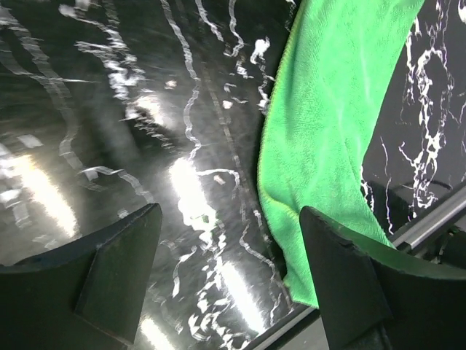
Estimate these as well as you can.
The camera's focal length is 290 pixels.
Is the gripper more to the left than the green towel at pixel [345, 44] is? Yes or no?
Answer: Yes.
How far to go forward till I'm level with the green towel?
Answer: 18 centimetres.
